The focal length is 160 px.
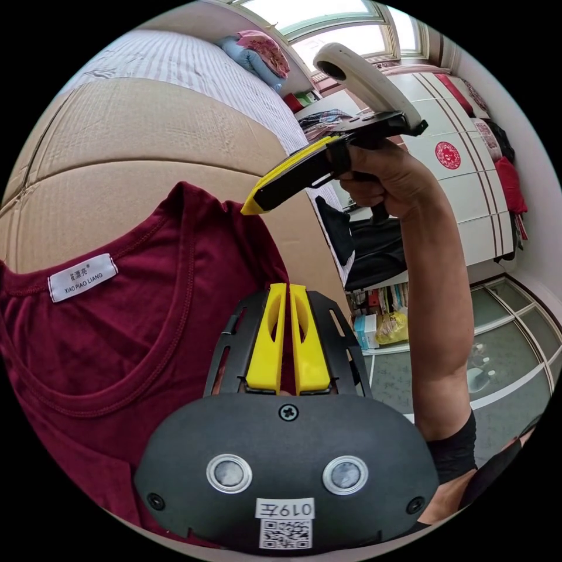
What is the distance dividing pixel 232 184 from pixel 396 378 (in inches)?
120.54

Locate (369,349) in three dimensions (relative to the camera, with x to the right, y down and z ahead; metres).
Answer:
(1.695, 1.275, 2.875)

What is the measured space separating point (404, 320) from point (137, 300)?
10.703 feet

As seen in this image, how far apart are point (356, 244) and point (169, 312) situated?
8.843 ft

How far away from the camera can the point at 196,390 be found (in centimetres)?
19.3

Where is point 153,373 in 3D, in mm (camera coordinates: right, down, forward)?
(-165, 111, 150)

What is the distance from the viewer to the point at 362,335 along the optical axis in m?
2.864

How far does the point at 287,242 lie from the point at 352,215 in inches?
101.22

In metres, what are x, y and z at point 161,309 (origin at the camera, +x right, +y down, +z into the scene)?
(-0.167, 0.034, 0.188)

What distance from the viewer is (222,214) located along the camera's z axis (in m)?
0.296

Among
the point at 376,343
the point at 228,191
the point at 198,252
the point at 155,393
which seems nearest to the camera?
the point at 155,393

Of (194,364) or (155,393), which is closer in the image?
(155,393)

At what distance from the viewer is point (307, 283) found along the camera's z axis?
564 mm

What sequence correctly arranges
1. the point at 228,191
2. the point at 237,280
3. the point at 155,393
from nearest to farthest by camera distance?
the point at 155,393
the point at 237,280
the point at 228,191

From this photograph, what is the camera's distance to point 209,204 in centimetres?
25.9

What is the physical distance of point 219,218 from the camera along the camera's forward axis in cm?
29.1

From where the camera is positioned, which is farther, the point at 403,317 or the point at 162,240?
the point at 403,317

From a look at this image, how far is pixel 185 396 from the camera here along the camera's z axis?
176mm

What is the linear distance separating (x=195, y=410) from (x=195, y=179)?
0.385 meters

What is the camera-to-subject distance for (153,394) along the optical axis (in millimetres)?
142

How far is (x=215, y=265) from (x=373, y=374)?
120.74 inches

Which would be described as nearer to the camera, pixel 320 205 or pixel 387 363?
pixel 320 205

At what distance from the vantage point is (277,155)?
64.5 centimetres
